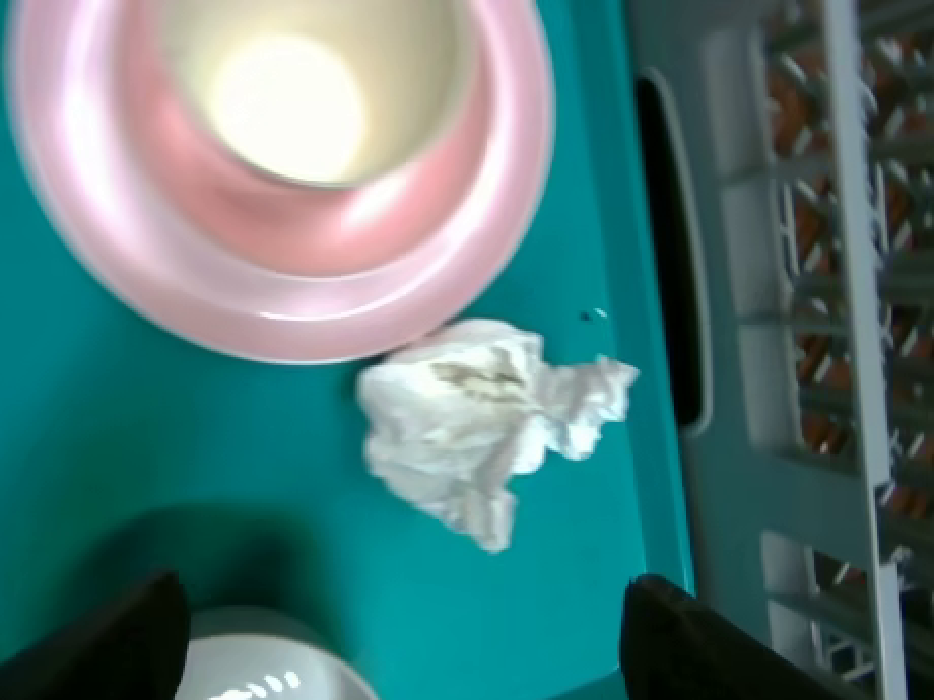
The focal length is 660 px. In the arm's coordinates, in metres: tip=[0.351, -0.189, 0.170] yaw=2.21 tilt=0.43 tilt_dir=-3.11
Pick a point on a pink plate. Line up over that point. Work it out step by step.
Pink plate: at (264, 315)
Going straight down, the gripper lands at: (293, 407)
Offset right in the image ~ -0.011 m
Offset up in the image ~ 0.037 m
Image right, in the arm's axes = (cos(yaw), sin(yaw)) = (cos(2.21), sin(2.21)) = (-0.597, 0.803)
Image up, in the arm's axes = (-sin(yaw), cos(yaw)) = (-0.803, -0.597)
Move = offset right * image right + offset up * image up = -0.011 * (-0.597, 0.803) + 0.037 * (-0.803, -0.597) = (-0.023, -0.031) m
Target = tip + move = (0.351, -0.189) + (-0.023, -0.031) = (0.328, -0.220) m
Distance to move = sqrt((-0.023)**2 + (-0.031)**2) = 0.039 m
Lined up to begin with (within 0.02 m)? 0.039 >= 0.02, so no
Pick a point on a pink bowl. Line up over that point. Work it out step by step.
Pink bowl: at (309, 232)
Going straight down, the gripper lands at: (293, 407)
Offset right in the image ~ 0.005 m
Offset up in the image ~ 0.067 m
Image right, in the arm's axes = (cos(yaw), sin(yaw)) = (cos(2.21), sin(2.21)) = (-0.597, 0.803)
Image up, in the arm's axes = (-sin(yaw), cos(yaw)) = (-0.803, -0.597)
Move = offset right * image right + offset up * image up = 0.005 * (-0.597, 0.803) + 0.067 * (-0.803, -0.597) = (-0.057, -0.036) m
Target = tip + move = (0.351, -0.189) + (-0.057, -0.036) = (0.294, -0.225) m
Distance to move = sqrt((-0.057)**2 + (-0.036)**2) = 0.067 m
Lined up to begin with (within 0.02 m)? 0.067 >= 0.02, so no
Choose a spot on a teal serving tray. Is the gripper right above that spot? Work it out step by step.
Teal serving tray: at (88, 455)
Going straight down, the gripper lands at: (293, 407)
Offset right in the image ~ -0.076 m
Offset up in the image ~ -0.016 m
Image right, in the arm's axes = (cos(yaw), sin(yaw)) = (cos(2.21), sin(2.21)) = (-0.597, 0.803)
Image up, in the arm's axes = (-sin(yaw), cos(yaw)) = (-0.803, -0.597)
Move = offset right * image right + offset up * image up = -0.076 * (-0.597, 0.803) + (-0.016) * (-0.803, -0.597) = (0.058, -0.051) m
Target = tip + move = (0.351, -0.189) + (0.058, -0.051) = (0.409, -0.240) m
Distance to move = sqrt(0.058**2 + (-0.051)**2) = 0.077 m
Lined up (within 0.02 m)? 0.077 >= 0.02, so no
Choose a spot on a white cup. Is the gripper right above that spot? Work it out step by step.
White cup: at (327, 82)
Going straight down, the gripper lands at: (293, 407)
Offset right in the image ~ 0.012 m
Offset up in the image ~ 0.124 m
Image right, in the arm's axes = (cos(yaw), sin(yaw)) = (cos(2.21), sin(2.21)) = (-0.597, 0.803)
Image up, in the arm's axes = (-sin(yaw), cos(yaw)) = (-0.803, -0.597)
Move = offset right * image right + offset up * image up = 0.012 * (-0.597, 0.803) + 0.124 * (-0.803, -0.597) = (-0.107, -0.064) m
Target = tip + move = (0.351, -0.189) + (-0.107, -0.064) = (0.244, -0.253) m
Distance to move = sqrt((-0.107)**2 + (-0.064)**2) = 0.125 m
Lined up (within 0.02 m)? 0.125 >= 0.02, so no
